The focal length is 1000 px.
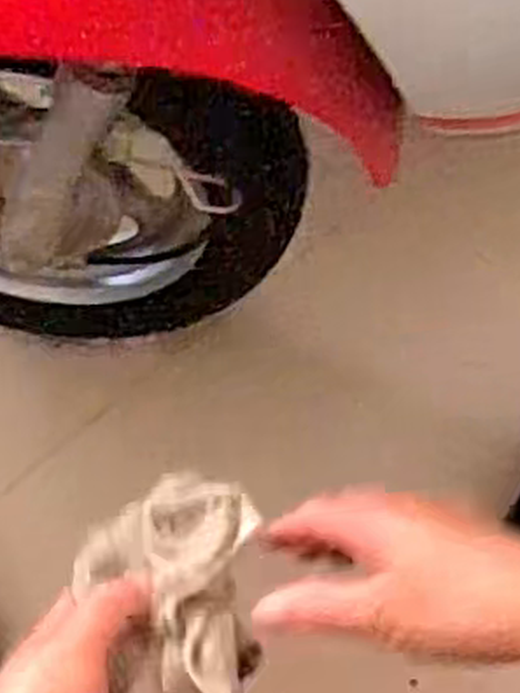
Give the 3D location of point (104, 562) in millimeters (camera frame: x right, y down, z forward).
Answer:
(-76, 105, 481)

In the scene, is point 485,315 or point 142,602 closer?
point 142,602

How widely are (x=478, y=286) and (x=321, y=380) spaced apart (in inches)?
6.95

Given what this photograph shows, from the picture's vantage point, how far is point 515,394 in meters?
0.952

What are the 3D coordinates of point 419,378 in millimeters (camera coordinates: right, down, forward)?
(155, 32, 979)

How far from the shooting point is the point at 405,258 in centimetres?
97.7

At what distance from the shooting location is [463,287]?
966 mm

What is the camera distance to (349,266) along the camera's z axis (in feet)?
3.240

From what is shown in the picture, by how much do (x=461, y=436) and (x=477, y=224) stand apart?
20.2cm

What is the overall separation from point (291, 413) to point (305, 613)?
0.583 m

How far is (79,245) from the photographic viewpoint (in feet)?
2.661

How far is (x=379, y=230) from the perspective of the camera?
981mm

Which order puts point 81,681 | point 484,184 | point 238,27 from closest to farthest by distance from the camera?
point 81,681 < point 238,27 < point 484,184

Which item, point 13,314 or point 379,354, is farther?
point 379,354

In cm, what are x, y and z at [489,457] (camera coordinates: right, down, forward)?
(21.9, 10.6, 95.6)

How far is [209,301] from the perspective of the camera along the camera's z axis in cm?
83.9

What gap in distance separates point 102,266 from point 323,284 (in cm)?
25.6

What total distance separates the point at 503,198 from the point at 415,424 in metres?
0.228

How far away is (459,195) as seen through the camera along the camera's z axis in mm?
957

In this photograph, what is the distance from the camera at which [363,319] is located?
0.990 meters

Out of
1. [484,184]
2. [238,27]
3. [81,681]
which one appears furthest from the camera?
[484,184]

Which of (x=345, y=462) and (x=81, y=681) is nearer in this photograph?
(x=81, y=681)

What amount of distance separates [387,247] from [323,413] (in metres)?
0.174
